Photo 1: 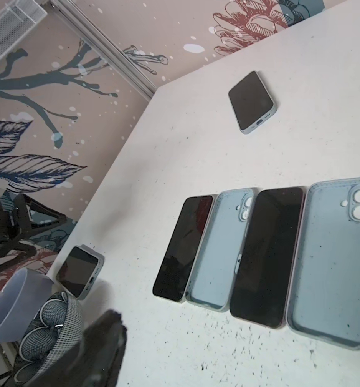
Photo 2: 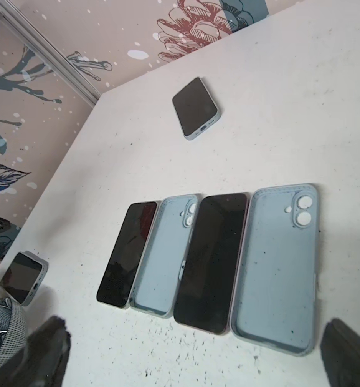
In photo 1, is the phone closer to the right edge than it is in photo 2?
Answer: Yes.
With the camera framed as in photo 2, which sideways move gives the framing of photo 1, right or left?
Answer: Left.
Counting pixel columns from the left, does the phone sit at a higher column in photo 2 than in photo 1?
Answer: No.
